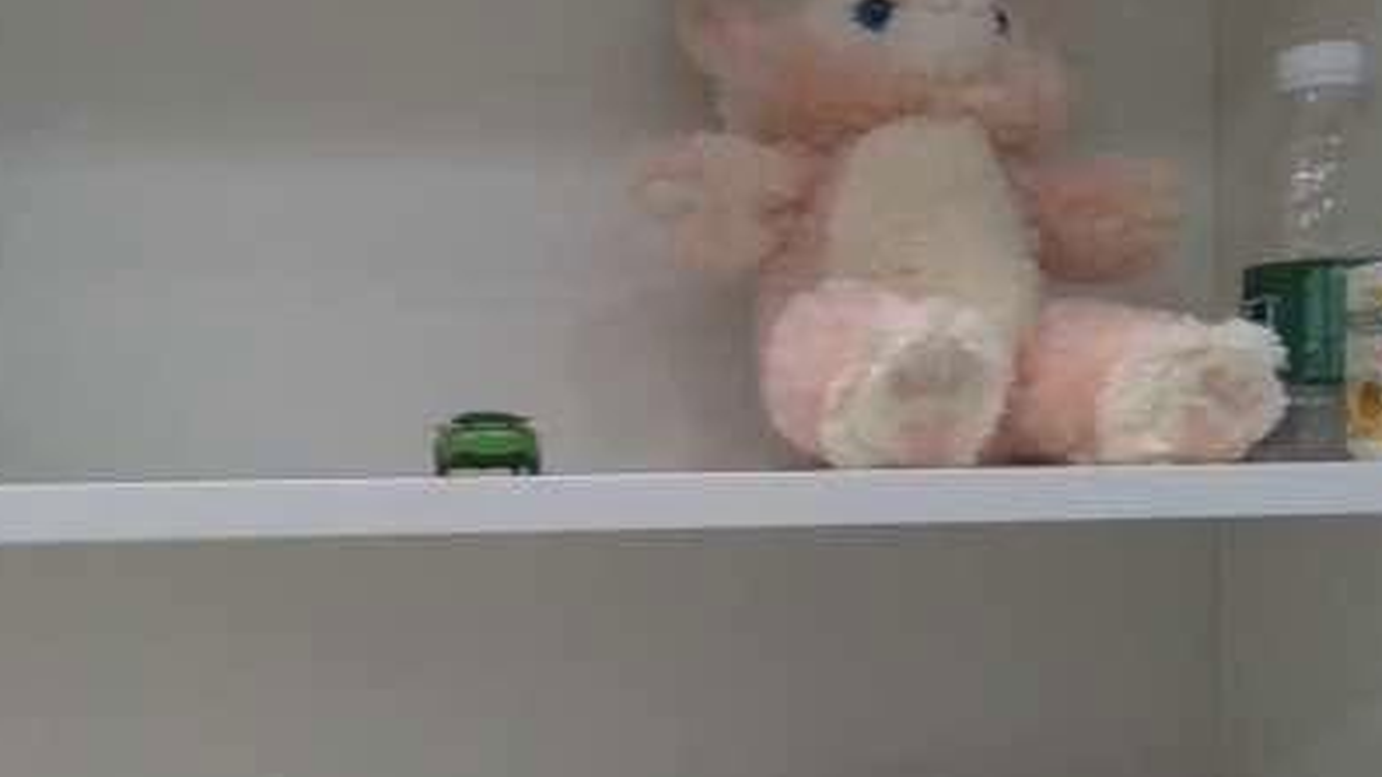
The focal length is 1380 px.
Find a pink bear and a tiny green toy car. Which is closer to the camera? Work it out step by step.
Pink bear: pixel (879, 57), depth ≈ 59.3 cm
Tiny green toy car: pixel (484, 442), depth ≈ 51.2 cm
Depths: 51.2 < 59.3
Answer: tiny green toy car
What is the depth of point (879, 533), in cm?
70.8
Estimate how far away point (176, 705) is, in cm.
67.4
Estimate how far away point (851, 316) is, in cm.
51.5
